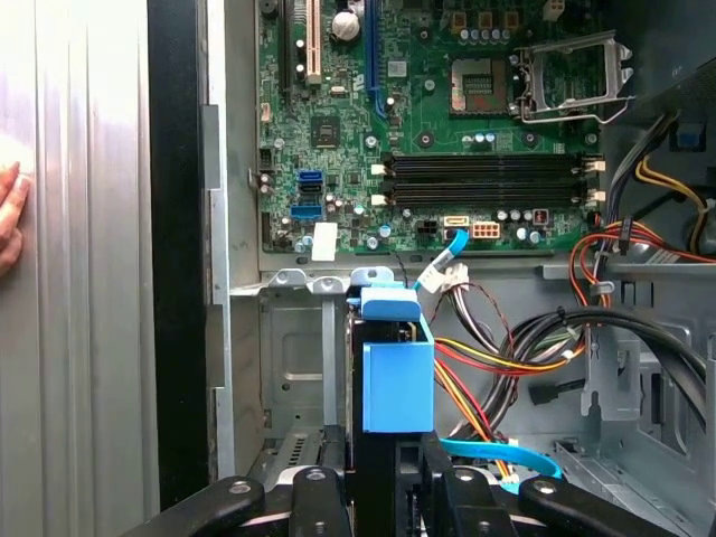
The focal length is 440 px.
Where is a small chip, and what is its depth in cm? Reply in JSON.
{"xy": [324, 125], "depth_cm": 31.6}
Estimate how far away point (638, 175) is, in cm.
29.0
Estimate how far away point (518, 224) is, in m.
0.315
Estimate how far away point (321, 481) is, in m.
0.107
